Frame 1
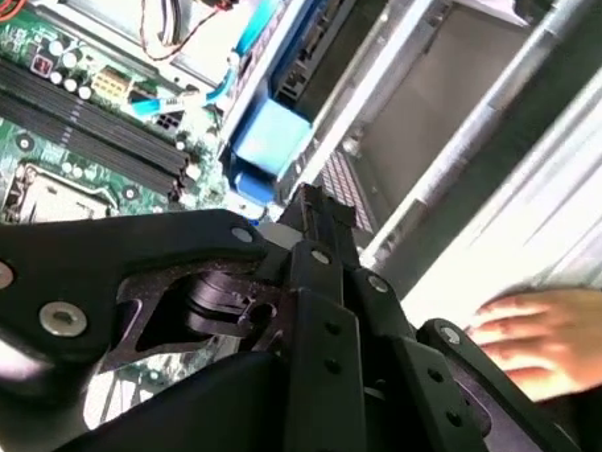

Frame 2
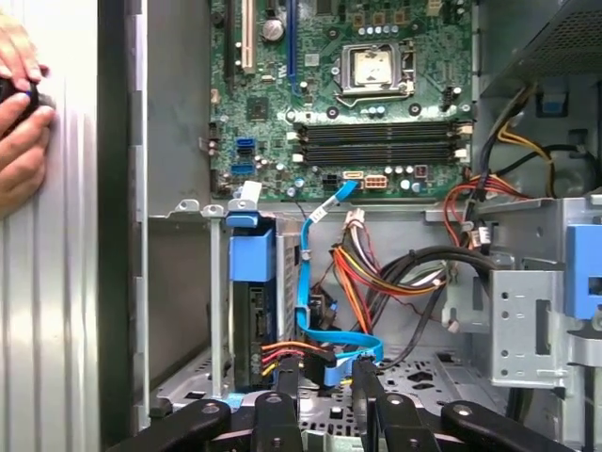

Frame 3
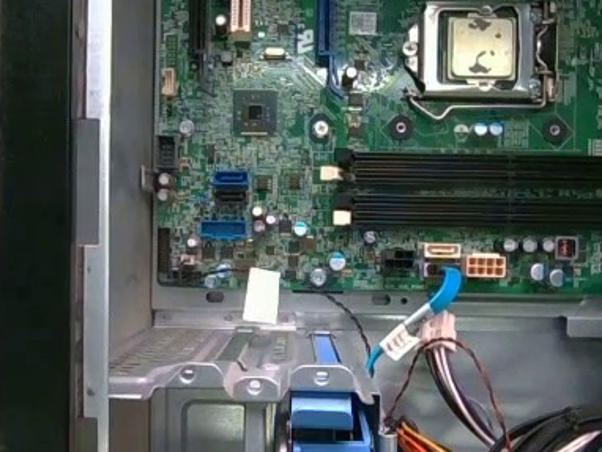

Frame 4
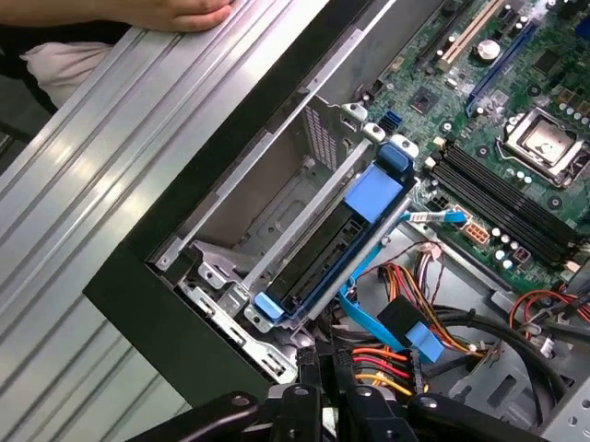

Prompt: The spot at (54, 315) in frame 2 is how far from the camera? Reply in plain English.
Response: Approximately 42.0 cm.

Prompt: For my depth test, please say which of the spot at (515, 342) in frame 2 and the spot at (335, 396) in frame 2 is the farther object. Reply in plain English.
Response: The spot at (335, 396) in frame 2, it's more distant.

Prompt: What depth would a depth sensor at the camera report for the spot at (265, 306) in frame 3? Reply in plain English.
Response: The spot at (265, 306) in frame 3 sits about 25.4 cm away.

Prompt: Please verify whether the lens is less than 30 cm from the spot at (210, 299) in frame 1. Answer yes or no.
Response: Yes

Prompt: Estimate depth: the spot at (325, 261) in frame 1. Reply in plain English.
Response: 12.0 cm from the camera.

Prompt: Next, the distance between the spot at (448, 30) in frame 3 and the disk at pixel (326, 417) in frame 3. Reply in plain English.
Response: approx 21.8 cm

